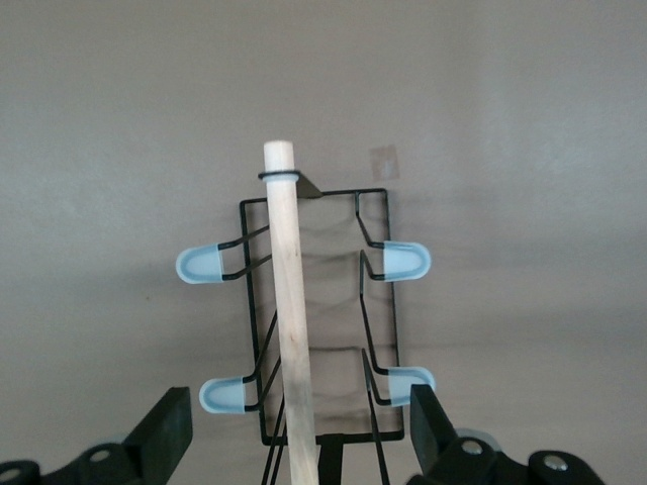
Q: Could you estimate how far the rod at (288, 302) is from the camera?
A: 17.8 centimeters
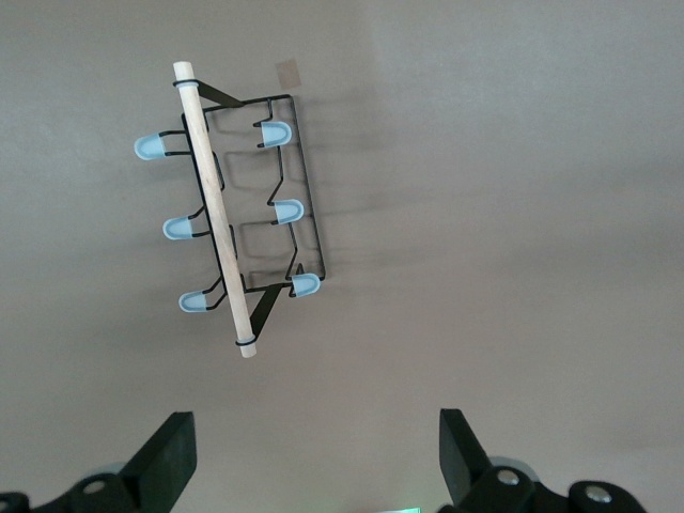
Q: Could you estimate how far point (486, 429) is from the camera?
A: 59.6 centimeters
